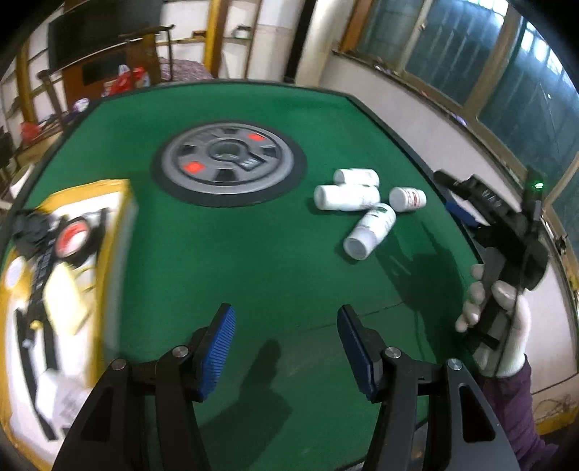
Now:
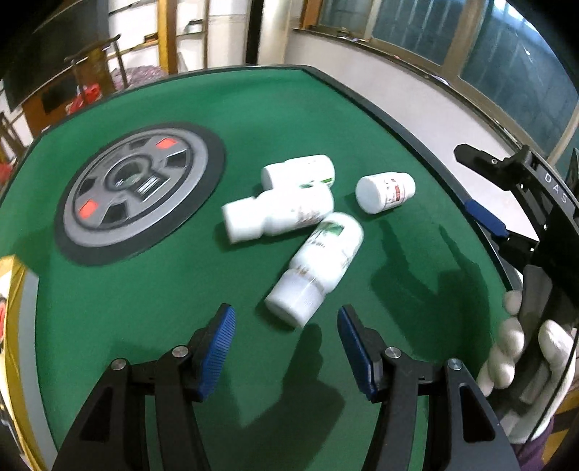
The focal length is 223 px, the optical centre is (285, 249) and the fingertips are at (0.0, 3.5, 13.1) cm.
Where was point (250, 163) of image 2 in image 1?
[322, 165]
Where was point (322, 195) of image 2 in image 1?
[374, 192]
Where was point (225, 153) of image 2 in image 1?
[304, 155]
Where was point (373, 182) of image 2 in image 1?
[402, 191]
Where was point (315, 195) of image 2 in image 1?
[370, 192]
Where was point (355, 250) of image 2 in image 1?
[390, 228]
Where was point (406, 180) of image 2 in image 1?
[421, 194]
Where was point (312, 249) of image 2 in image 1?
[372, 217]
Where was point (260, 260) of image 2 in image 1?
[336, 223]
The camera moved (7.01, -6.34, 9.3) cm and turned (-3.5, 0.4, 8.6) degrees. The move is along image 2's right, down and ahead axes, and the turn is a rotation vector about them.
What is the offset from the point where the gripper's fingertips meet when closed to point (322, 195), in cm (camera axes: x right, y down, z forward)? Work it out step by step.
Match in image 1: (374, 192)
Lens distortion: too large to triangulate
Estimated depth ~ 16.2 cm
Right of the camera ~ 2.7 cm
Down from the camera ~ -4.1 cm
Offset = (right, down, depth) - fingertips = (2.7, -4.1, 16.2) - (0.0, 3.5, 13.1) = (2.7, -7.6, 3.1) cm
If I closed now, would that point be between the fingertips? no
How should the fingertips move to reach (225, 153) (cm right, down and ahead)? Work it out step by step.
Match in image 1: (304, 155)
Lens distortion: too large to triangulate
Estimated depth ~ 22.7 cm
Right of the camera ~ -6.8 cm
Down from the camera ~ -10.8 cm
Offset = (right, down, depth) - fingertips = (-6.8, -10.8, 22.7) - (0.0, 3.5, 13.1) = (-6.8, -14.3, 9.6) cm
If I closed now, would that point be between the fingertips? no
